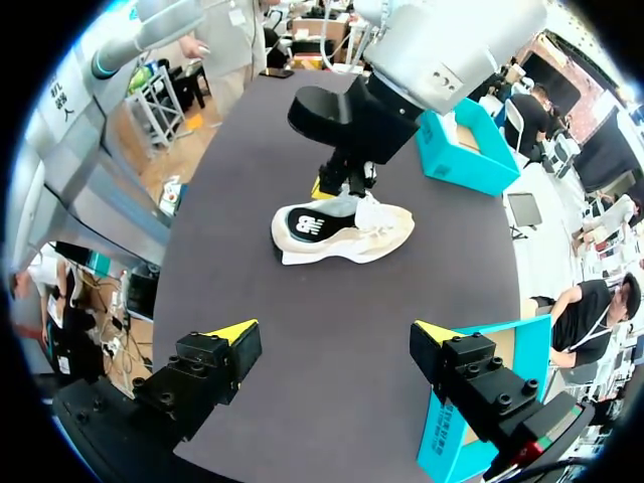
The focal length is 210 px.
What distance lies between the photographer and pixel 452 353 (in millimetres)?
68

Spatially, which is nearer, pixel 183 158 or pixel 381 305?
pixel 381 305

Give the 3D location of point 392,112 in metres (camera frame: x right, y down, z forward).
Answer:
(0.049, -0.118, 0.153)

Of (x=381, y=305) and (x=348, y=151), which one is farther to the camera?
(x=381, y=305)

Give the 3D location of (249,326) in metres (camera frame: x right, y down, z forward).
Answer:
(-0.044, 0.039, 0.094)

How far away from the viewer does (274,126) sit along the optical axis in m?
0.545

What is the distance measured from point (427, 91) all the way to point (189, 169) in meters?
1.815

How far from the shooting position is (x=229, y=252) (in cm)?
41.2

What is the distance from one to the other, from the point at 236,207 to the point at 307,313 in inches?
11.22

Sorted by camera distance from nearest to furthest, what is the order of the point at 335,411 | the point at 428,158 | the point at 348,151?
the point at 348,151
the point at 335,411
the point at 428,158

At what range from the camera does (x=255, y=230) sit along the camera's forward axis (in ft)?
1.422

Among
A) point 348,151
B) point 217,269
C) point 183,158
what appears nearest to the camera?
point 348,151

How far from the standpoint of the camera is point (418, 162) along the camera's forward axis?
55.2cm

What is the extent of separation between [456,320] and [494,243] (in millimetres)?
274

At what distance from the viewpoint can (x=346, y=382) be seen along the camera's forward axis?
1.159ft

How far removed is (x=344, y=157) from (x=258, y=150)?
1.338 feet

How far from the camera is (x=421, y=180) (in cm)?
53.0

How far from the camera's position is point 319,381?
1.146 feet

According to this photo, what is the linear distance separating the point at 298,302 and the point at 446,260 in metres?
0.351

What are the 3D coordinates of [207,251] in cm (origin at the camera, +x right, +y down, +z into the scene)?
(-28.4, 0.8, 40.6)

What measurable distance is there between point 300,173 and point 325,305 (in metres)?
0.315

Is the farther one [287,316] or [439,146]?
[439,146]

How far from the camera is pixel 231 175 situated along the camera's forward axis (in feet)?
1.554
